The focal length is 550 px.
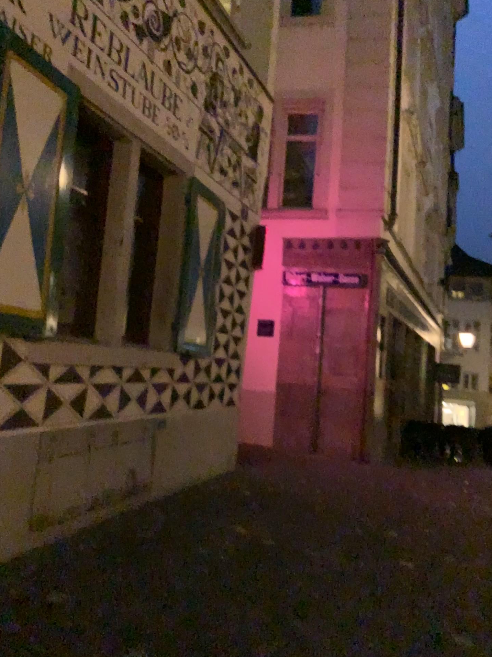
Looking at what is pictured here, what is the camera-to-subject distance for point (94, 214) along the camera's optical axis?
4.14m

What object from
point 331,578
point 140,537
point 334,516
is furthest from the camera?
point 334,516

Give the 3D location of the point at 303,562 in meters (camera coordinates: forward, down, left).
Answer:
(3.58, 1.51, -0.37)

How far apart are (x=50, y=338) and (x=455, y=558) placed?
121 inches

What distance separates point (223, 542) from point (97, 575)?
991mm

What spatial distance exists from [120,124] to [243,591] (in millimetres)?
3174

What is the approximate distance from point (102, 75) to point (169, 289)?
181cm

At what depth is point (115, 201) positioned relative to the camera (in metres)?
4.25

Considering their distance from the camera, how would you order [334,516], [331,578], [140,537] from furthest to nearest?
1. [334,516]
2. [140,537]
3. [331,578]

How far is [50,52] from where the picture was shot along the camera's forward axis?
330 cm

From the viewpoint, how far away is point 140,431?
4.56 m

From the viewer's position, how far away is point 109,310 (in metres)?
4.17

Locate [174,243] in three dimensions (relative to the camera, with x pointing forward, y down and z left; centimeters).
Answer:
(491, -76, 64)

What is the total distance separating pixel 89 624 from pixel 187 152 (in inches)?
145

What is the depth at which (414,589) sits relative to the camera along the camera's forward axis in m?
3.33

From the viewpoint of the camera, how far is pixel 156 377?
15.5 feet

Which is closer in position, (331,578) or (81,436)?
(331,578)

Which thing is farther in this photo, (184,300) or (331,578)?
(184,300)

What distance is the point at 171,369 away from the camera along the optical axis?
4.97 m

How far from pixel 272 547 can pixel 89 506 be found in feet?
4.26

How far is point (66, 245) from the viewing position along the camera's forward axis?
3.41m

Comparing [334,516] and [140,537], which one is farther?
[334,516]

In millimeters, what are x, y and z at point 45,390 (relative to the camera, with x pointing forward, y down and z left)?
(3420, 381, 1240)
